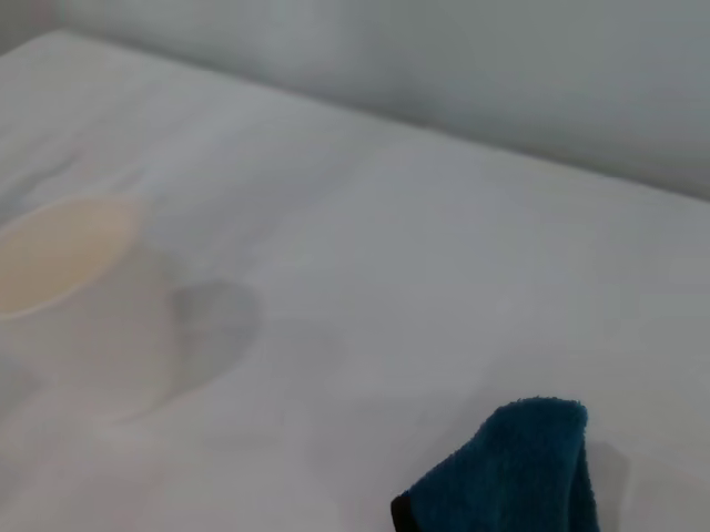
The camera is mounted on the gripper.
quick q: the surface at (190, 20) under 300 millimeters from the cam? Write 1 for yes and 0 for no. 0
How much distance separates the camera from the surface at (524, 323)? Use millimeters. 355 millimeters
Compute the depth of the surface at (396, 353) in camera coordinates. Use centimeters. 35 centimeters
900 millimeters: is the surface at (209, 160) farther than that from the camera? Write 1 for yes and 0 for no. 0
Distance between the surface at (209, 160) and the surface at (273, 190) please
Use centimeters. 7 centimeters
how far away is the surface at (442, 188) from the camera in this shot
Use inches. 17 inches
